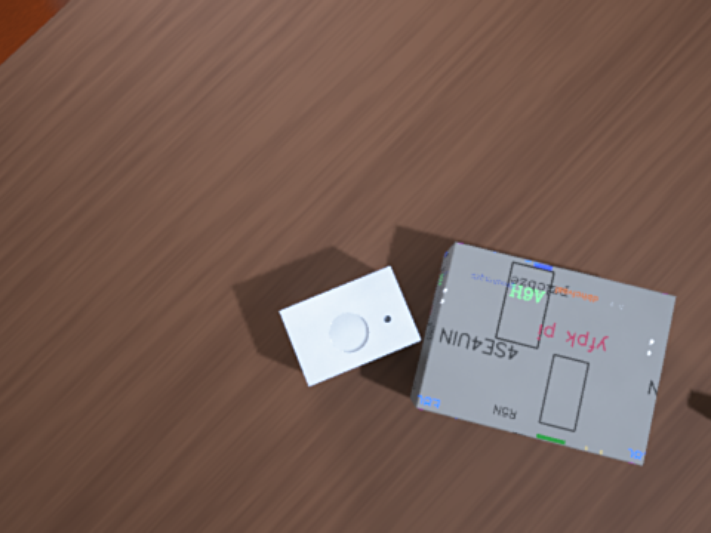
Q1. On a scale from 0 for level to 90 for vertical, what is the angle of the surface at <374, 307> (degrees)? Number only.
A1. 0

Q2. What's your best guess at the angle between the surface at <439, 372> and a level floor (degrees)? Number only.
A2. 0

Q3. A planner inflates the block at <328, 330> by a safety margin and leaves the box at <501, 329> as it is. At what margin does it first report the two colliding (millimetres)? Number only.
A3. 8

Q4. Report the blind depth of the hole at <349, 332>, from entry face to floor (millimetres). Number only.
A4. 3

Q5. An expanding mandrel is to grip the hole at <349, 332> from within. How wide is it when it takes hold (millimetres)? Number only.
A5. 28

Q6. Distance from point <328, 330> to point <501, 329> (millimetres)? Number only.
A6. 122

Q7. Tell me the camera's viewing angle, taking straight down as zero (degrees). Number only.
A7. 7

